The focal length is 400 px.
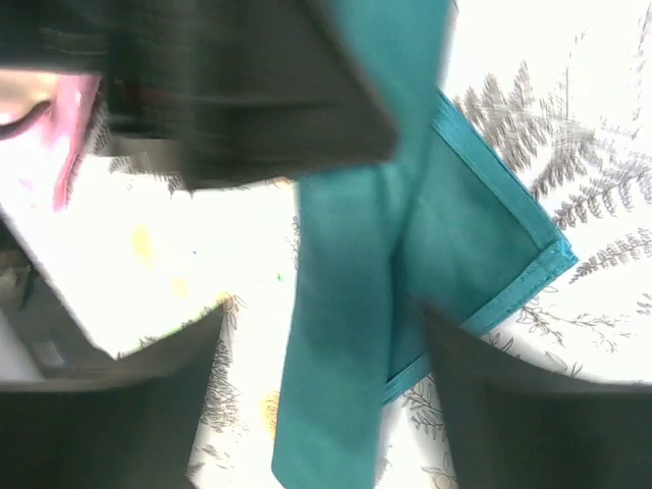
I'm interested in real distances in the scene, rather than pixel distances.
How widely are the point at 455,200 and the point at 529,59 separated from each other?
5.6 centimetres

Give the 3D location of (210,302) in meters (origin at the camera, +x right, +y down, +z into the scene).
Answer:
(-0.072, 0.033, 0.247)

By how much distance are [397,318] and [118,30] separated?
143 millimetres

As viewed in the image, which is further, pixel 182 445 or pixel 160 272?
pixel 160 272

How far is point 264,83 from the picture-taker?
110 mm

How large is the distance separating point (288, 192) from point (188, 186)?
0.331 feet

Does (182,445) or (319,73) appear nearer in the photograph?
(182,445)

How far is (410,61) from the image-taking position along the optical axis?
0.518ft

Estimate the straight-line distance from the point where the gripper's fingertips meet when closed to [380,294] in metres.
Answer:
0.03

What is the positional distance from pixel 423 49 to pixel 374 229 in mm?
73

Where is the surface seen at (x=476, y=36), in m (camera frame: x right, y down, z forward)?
(0.056, -0.080, 0.148)

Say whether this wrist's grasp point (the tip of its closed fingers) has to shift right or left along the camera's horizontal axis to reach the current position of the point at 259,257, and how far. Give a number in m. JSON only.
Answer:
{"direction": "left", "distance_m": 0.036}

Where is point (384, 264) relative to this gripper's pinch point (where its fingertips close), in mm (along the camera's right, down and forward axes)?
(26, -13, 19)

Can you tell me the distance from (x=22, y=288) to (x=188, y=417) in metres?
0.39

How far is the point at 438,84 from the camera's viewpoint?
0.517 feet

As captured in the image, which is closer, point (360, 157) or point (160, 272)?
point (360, 157)

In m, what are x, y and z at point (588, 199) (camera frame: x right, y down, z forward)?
(0.092, -0.018, 0.139)

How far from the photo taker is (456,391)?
80 millimetres

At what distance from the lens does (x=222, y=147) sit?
10.7cm

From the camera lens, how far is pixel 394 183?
163 mm

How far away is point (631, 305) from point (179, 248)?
231mm

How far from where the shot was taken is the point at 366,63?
0.16 metres

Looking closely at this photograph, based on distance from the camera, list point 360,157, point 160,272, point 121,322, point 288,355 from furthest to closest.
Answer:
point 121,322 → point 160,272 → point 288,355 → point 360,157

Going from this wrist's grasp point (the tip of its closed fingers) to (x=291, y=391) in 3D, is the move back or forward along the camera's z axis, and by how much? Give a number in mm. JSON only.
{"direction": "forward", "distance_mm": 46}

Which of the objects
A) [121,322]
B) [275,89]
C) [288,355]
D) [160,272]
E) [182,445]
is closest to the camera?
[182,445]

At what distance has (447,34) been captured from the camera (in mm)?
153

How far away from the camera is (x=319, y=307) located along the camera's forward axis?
176mm
